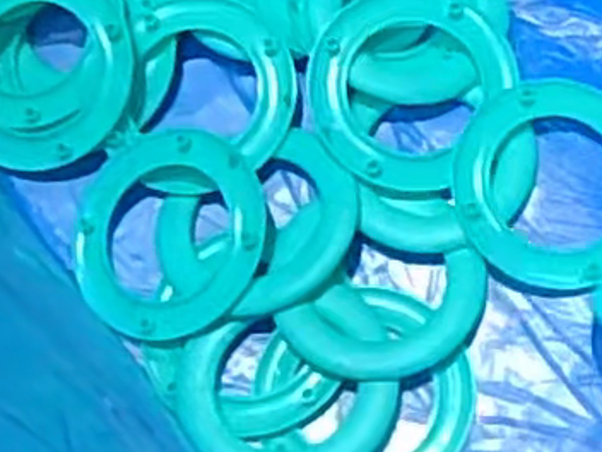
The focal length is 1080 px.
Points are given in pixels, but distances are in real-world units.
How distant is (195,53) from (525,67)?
181 millimetres

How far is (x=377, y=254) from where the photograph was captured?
0.552 meters

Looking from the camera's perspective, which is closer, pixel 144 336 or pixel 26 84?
pixel 144 336

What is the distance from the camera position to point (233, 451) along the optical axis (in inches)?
20.25

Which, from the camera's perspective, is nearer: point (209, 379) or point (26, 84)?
point (209, 379)

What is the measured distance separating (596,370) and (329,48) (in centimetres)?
21.0

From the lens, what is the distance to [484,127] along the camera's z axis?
21.38 inches

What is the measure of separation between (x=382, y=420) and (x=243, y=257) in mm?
105

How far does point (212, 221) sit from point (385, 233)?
94mm

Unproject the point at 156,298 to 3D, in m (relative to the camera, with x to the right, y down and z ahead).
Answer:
(-0.073, 0.037, 0.558)

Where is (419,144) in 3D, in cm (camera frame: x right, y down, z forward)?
(6.2, -4.3, 56.8)

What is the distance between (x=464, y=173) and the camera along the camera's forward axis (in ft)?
1.762

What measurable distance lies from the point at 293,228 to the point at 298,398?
88 mm

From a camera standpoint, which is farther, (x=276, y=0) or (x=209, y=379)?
(x=276, y=0)

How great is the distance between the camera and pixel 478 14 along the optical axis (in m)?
0.570

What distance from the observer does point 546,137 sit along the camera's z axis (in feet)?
1.791

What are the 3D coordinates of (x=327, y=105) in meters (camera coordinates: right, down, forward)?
(0.014, -0.061, 0.554)

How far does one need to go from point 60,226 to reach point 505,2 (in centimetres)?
26.4

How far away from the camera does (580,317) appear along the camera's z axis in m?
0.520

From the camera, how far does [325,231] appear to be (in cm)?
54.9

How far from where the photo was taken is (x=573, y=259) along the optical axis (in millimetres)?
524
